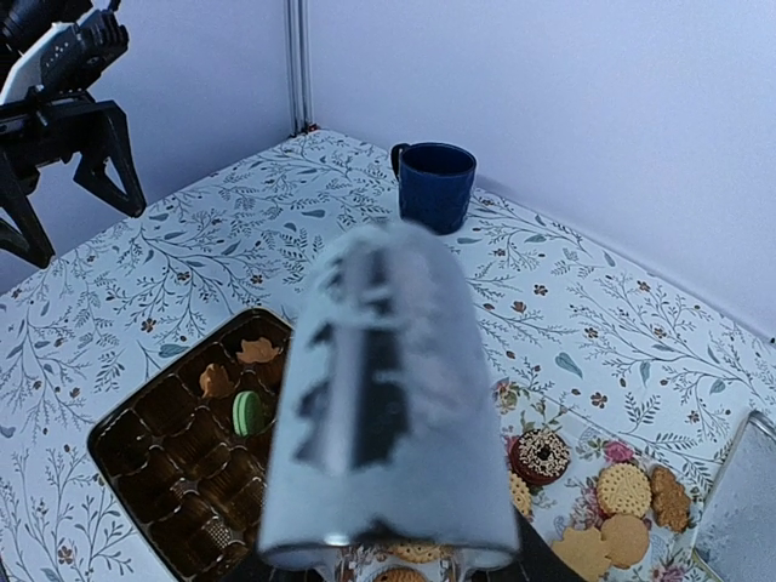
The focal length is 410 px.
distance, fingertips to the blue mug at (449, 190) = 38.9 cm
